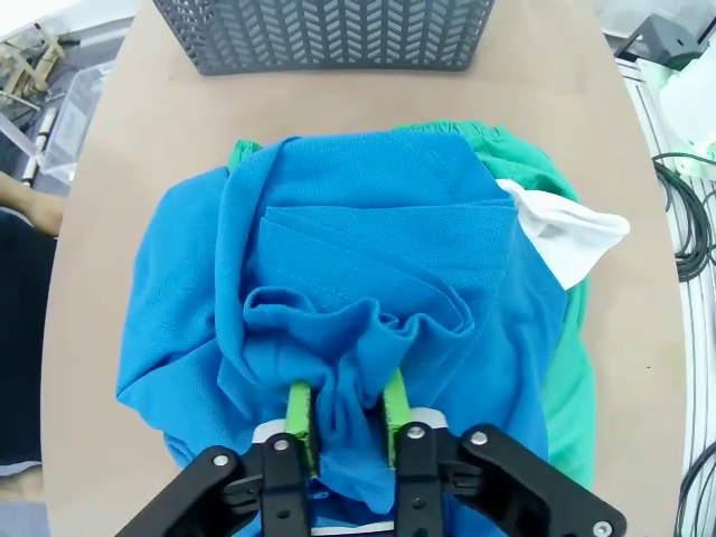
### Which is the more faraway one, the point at (239,186) or the point at (347,430)? Format: JSON
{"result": "point at (239,186)"}

### I'd like the distance from the camera to the point at (252,102). [metres] Format: JSON
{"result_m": 0.348}

### The point at (239,186) from the point at (477,366), distance? [metres] Format: JSON
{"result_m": 0.123}

### Is it the point at (142,201) or the point at (58,68) that's farther from the camera? Format: JSON
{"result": "point at (58,68)"}

### What's the z-distance of the point at (121,260) from the camera? [metres] Format: JSON
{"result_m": 0.313}

### Please verify whether the lens is less than 0.13 m from the point at (477,366). Format: JSON
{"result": false}

### What distance separates the point at (121,260) from the point at (252,102)? [metres] Format: JSON
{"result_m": 0.187}

